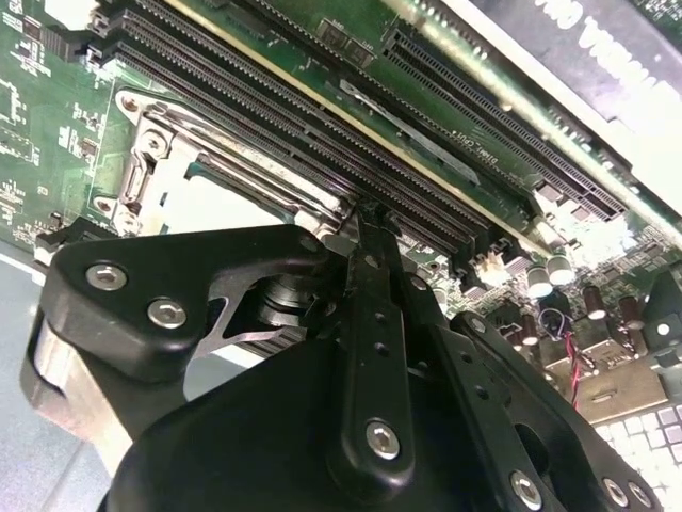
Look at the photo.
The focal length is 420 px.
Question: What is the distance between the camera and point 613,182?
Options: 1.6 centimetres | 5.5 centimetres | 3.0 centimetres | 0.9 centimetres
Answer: 5.5 centimetres

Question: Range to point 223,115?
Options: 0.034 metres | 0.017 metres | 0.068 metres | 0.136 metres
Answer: 0.136 metres

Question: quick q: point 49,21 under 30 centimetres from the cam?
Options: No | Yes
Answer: Yes

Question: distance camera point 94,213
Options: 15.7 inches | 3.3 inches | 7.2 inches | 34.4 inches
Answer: 7.2 inches

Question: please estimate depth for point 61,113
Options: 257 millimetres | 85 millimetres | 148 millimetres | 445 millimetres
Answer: 148 millimetres

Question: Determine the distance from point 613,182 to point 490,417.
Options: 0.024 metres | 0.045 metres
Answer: 0.045 metres

